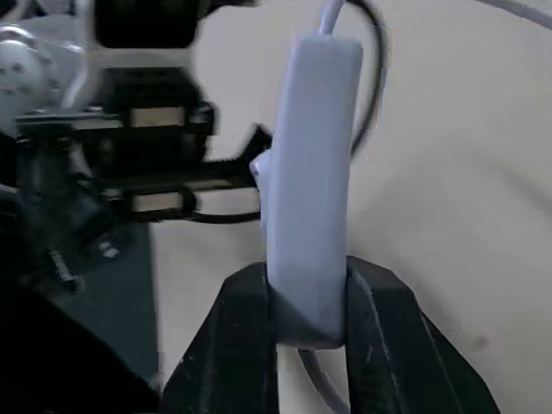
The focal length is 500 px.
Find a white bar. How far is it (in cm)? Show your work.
Location: (308, 213)
Edge pixels: (296, 344), (315, 37)
Apparent size = √((315 − 296)² + (344 − 37)²) = 308 px
Actual size ≈ 5.7 cm
Depth = focal length × actual size / apparent size = 500 × 5.7 / 308 = 9.3 cm
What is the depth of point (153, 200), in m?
0.20
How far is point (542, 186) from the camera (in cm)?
24.5
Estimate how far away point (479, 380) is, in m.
0.06
